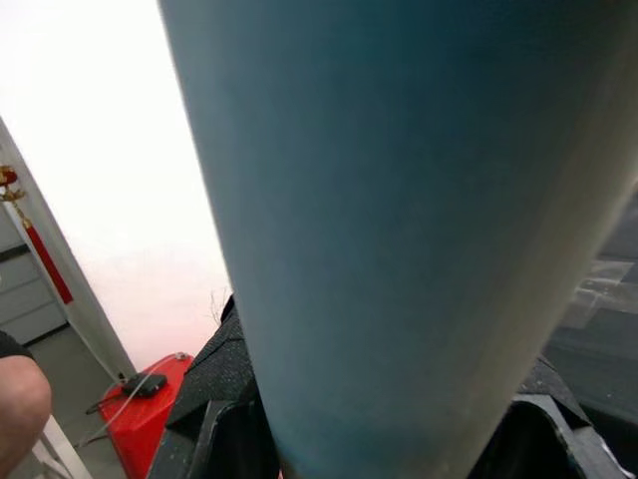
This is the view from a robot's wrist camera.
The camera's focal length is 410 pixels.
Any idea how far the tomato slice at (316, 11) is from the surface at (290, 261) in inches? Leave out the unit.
Can't see any tomato slice

Distance between the surface at (357, 253) and the leg at (400, 201) please
(in inches) Leave out the unit.
0.4

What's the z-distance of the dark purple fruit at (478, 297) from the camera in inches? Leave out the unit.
Not found

The surface at (355, 268): more than 5 inches from the lens or not? Yes or no?
No

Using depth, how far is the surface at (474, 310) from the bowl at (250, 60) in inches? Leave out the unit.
Not in frame

